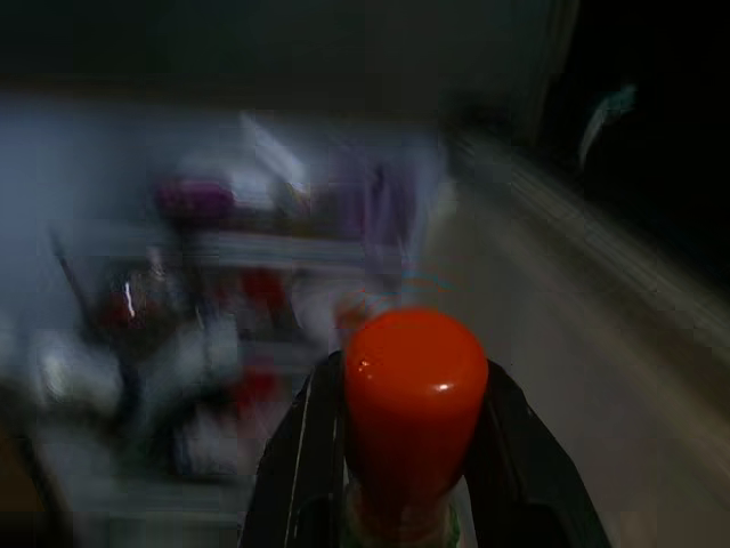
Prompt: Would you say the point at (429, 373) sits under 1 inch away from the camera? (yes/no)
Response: No.

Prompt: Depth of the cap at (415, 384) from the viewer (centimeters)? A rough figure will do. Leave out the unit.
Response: 7

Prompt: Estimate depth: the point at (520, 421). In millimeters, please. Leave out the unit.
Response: 77

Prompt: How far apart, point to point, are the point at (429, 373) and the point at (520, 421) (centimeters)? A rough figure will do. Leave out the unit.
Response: 2

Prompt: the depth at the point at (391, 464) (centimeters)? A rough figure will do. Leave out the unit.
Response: 8

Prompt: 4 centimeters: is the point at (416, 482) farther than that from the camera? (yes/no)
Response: Yes.

